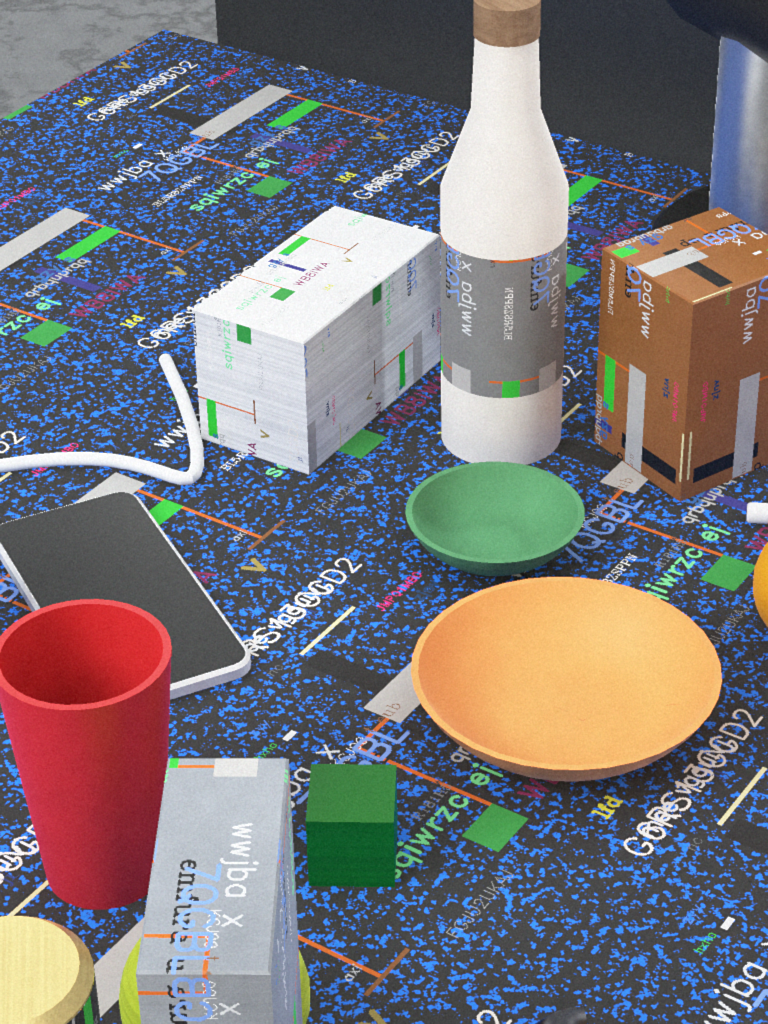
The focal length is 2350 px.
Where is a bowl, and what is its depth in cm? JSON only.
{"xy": [566, 677], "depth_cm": 101.1}
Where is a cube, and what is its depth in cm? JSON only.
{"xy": [352, 825], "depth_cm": 89.5}
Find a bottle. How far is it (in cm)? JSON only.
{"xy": [503, 254], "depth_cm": 108.7}
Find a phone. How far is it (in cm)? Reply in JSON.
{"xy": [124, 570], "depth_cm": 107.4}
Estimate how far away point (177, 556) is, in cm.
108.2
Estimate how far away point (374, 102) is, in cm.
150.4
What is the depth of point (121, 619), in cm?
88.8
